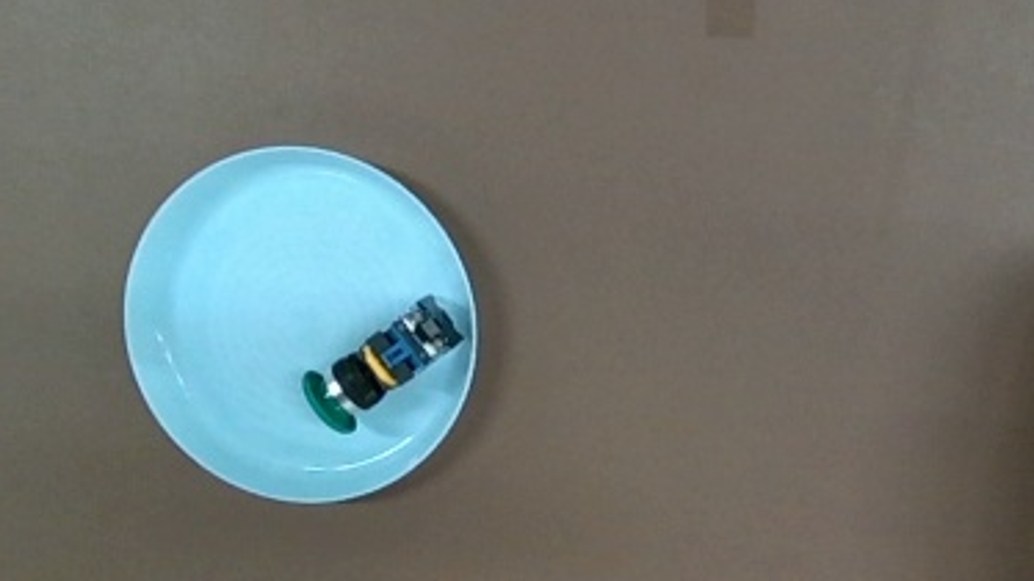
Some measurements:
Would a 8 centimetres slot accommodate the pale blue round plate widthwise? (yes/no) no
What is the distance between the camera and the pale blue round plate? about 56.0 centimetres
